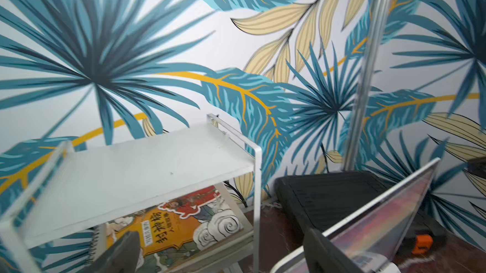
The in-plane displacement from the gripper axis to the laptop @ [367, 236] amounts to 173 millimeters to the right and 113 millimeters down.
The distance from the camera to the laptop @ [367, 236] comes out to 218 millimeters.
